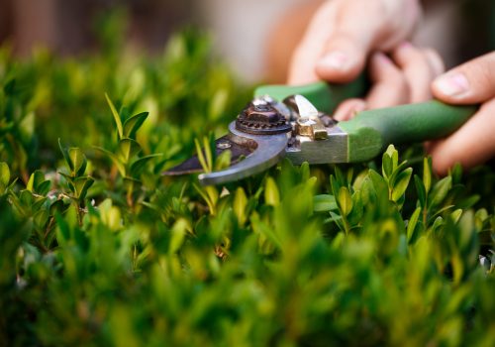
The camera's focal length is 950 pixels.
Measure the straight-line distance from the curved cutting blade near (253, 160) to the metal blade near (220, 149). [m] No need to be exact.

They're about 0.04 m apart.

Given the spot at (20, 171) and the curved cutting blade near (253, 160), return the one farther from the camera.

The spot at (20, 171) is deeper.

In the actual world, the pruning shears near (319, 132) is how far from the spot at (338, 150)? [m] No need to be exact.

Roughly 0.02 m.

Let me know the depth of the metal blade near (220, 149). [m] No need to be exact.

It's roughly 0.53 m from the lens.

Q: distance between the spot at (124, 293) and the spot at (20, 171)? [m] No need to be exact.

Roughly 0.18 m.

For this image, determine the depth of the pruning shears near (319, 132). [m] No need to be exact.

I'd estimate 0.54 m.

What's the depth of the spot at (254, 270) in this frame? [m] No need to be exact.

It's roughly 0.42 m from the lens.

